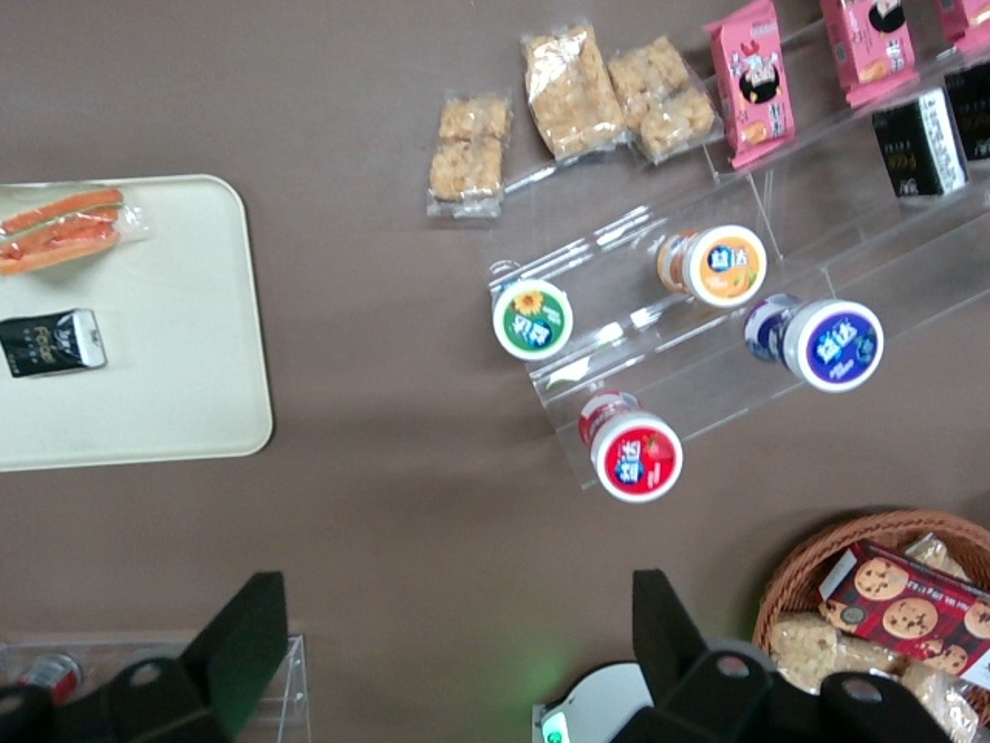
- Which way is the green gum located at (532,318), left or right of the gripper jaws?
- right
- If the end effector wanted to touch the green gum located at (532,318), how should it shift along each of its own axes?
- right: 3.0 centimeters; up: 5.7 centimeters; forward: 26.7 centimeters
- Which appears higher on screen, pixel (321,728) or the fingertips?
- the fingertips
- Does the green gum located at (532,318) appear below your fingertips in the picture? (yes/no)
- no
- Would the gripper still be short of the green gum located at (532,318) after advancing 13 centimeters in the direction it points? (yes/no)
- yes
